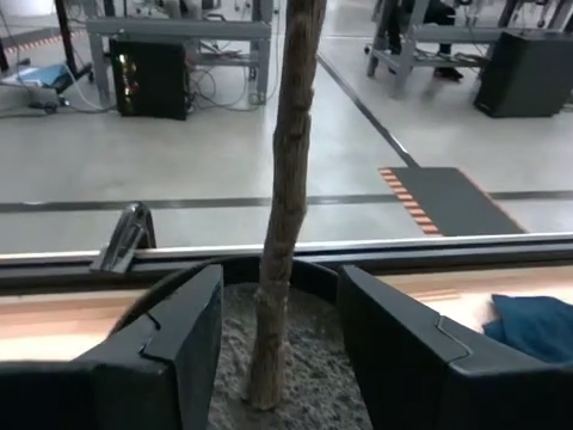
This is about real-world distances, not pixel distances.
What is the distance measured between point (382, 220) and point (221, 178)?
0.838 m

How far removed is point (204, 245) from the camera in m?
1.586

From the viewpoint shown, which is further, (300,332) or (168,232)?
(168,232)

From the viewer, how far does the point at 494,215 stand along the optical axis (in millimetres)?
1948

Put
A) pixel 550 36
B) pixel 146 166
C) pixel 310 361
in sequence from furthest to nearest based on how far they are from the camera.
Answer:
pixel 550 36 → pixel 146 166 → pixel 310 361

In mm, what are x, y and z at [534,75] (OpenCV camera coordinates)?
(1717, -970, 2849)

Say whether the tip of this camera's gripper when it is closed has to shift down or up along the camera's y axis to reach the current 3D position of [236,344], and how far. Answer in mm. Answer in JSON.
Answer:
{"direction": "down", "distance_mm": 35}

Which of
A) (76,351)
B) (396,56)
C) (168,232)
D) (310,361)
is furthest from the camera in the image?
(396,56)

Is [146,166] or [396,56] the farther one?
[396,56]

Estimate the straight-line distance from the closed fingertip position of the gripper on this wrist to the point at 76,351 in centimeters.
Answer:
19.6

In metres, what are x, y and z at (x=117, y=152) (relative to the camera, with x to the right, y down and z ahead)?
(-0.976, -0.361, 2.151)

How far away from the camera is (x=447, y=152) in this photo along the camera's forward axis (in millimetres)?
2484

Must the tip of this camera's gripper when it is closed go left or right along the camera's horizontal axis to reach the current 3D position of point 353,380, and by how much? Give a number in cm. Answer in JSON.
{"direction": "right", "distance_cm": 2.6}

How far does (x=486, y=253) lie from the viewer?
33.6 centimetres

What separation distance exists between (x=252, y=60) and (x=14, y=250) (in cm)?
203.0

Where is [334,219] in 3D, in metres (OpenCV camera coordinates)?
(0.217, 0.020, 1.813)

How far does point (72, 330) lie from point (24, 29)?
15.397 ft

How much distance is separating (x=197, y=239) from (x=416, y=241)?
53.67 inches

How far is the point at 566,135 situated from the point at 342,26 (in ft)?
9.548

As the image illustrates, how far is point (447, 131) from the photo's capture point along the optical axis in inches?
108.18

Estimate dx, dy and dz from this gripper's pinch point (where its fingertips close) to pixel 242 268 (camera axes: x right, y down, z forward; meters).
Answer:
(-0.022, 0.006, 0.076)

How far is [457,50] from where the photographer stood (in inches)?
141.34

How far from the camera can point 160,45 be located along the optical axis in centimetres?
232.6

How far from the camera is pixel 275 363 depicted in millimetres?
131

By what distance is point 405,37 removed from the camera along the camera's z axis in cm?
309.3

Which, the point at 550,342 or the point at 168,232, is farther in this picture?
the point at 168,232

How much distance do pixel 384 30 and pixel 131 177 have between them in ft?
8.538
